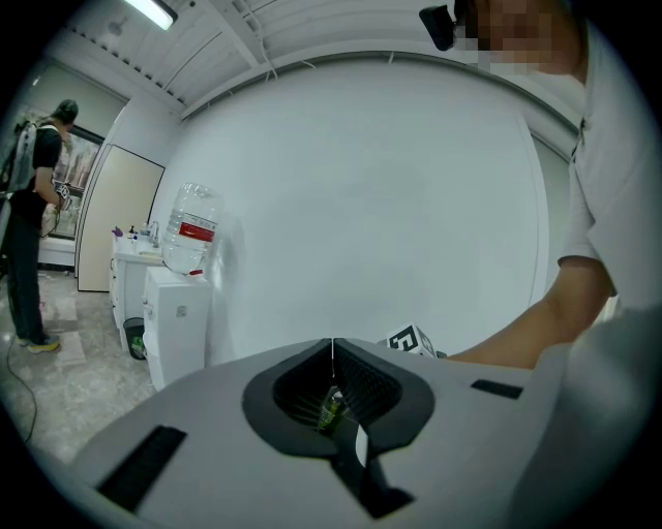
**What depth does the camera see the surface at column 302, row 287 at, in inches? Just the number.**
26.0

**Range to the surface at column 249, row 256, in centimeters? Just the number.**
75.4

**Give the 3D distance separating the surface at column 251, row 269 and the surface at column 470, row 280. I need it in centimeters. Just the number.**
97.6

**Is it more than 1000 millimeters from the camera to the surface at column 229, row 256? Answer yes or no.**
no

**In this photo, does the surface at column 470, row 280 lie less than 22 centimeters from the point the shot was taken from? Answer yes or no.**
no

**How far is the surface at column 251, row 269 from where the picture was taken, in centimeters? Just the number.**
74.4

